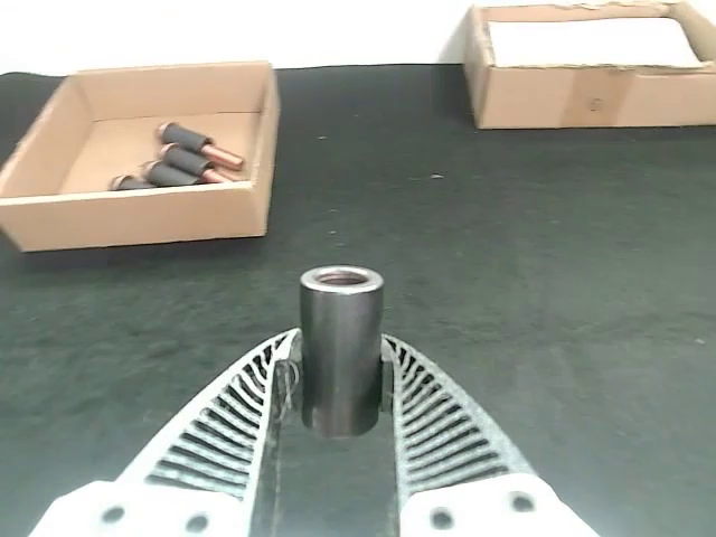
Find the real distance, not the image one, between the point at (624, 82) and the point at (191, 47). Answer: 364 mm
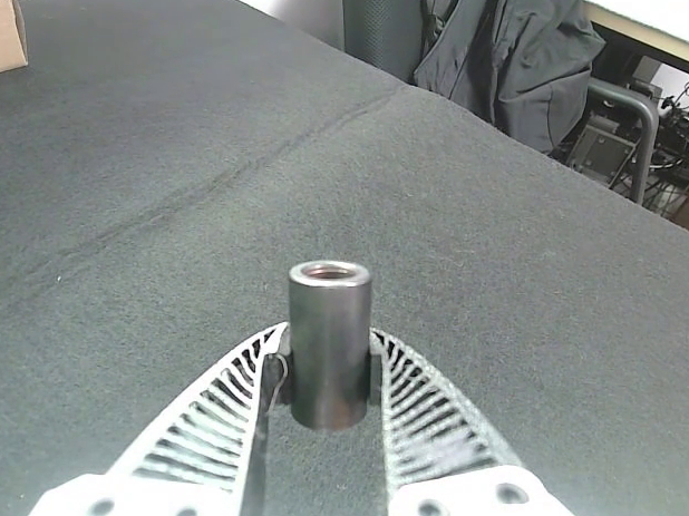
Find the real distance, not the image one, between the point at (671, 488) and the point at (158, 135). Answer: 376 mm
